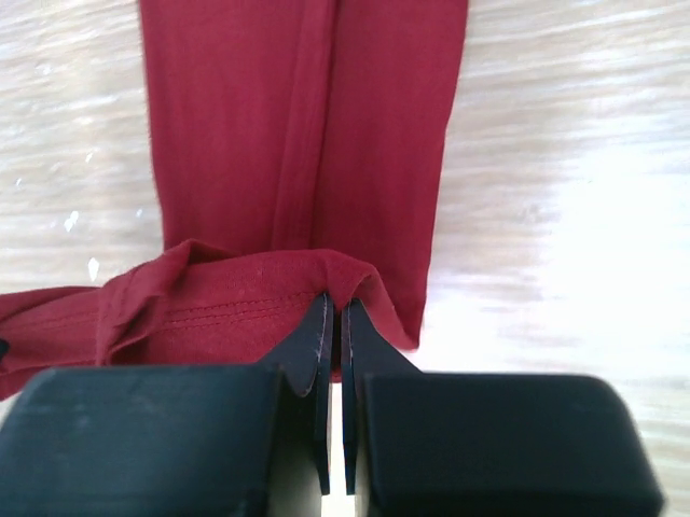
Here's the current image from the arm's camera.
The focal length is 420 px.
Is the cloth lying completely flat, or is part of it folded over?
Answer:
Part of it is folded over, near the gripper.
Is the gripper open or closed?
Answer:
The gripper is closed, with its fingertips together.
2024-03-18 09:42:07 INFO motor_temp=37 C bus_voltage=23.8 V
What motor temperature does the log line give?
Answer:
37 C
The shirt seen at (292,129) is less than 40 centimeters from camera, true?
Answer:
Yes
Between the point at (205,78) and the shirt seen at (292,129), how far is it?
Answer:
Around 7.1 centimeters
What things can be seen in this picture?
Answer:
A red piece of fabric, a light wood-grain surface and the dark fingers of a gripper are in view.
